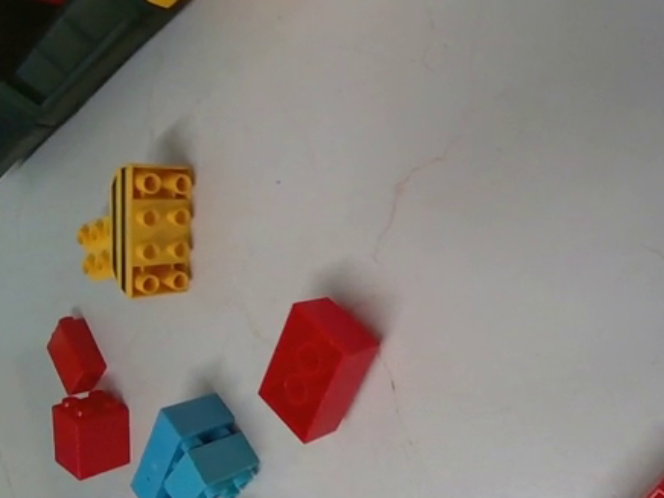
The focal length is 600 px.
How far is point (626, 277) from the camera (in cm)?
17.5
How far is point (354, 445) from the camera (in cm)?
25.4
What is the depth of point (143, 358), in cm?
34.6
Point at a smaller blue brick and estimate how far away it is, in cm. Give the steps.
Location: (215, 469)
Opposite edges: (170, 493), (254, 453)
Size in pixels = √((254 − 170)² + (493 − 453)²) = 93 px
True size ≈ 4.4 cm
Depth = focal length × true size / size in pixels = 600 × 4.4 / 93 = 28.4 cm
